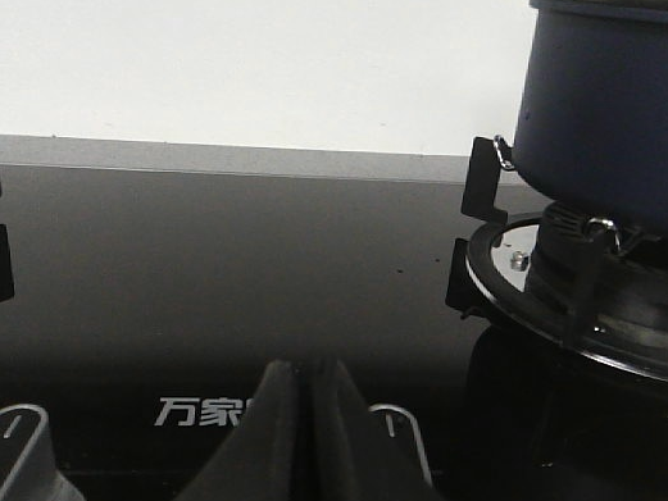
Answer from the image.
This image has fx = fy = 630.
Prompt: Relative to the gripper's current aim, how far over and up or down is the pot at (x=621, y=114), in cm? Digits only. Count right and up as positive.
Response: [+12.8, +2.5]

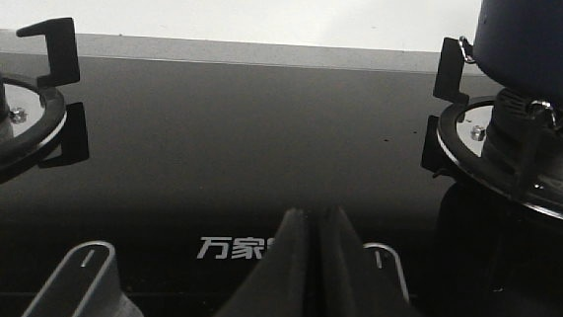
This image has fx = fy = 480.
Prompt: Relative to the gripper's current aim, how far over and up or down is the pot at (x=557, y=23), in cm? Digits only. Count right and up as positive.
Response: [+12.8, +2.3]

